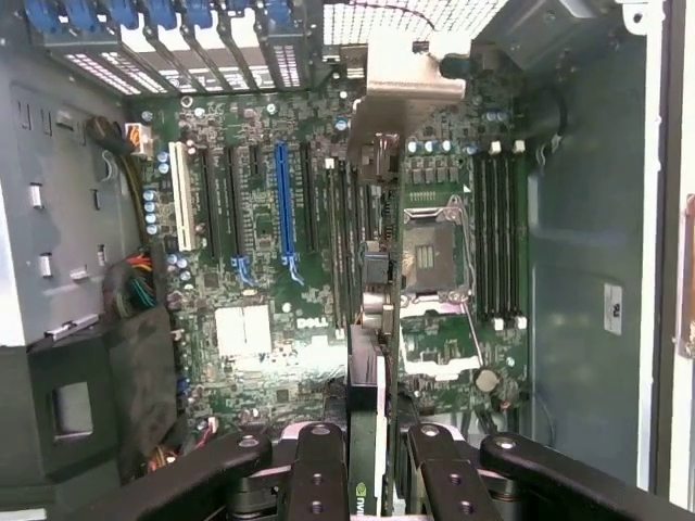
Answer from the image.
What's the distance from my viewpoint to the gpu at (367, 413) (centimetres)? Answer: 13
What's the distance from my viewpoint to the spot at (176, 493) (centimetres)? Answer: 8
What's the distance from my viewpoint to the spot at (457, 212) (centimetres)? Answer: 36
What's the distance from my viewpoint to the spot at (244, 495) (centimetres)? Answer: 9
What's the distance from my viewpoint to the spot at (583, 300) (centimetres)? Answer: 29
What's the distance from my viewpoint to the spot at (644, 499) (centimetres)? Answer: 8
